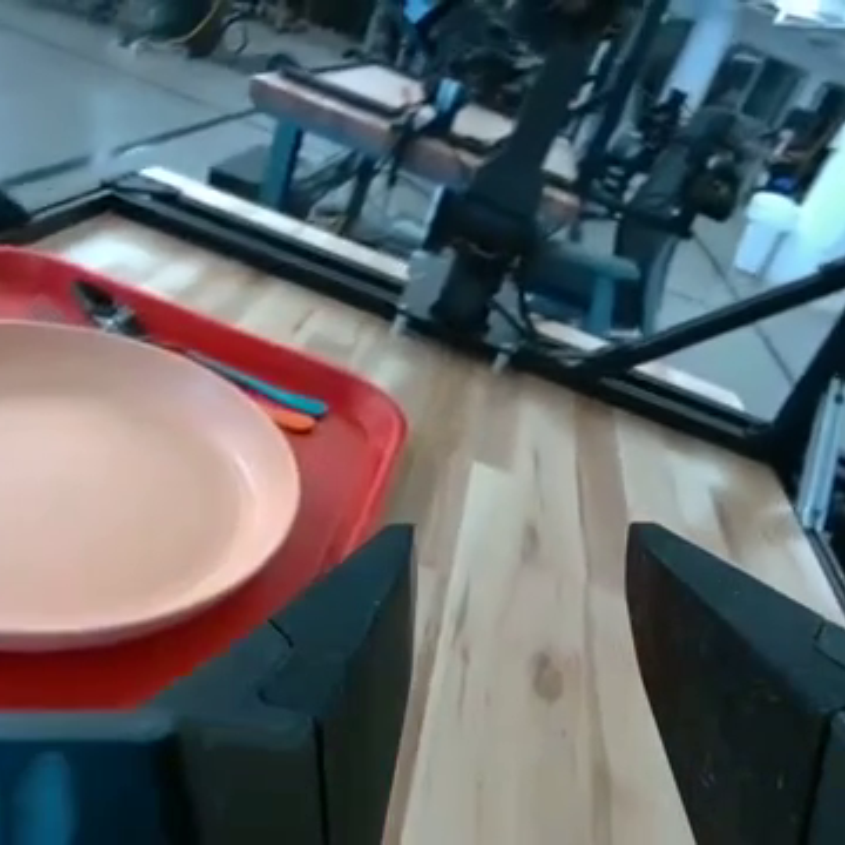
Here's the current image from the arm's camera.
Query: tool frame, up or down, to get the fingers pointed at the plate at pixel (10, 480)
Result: down
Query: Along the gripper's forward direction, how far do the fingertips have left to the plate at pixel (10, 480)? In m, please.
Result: about 0.269 m
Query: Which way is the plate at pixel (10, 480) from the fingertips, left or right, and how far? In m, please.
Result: left by 0.249 m
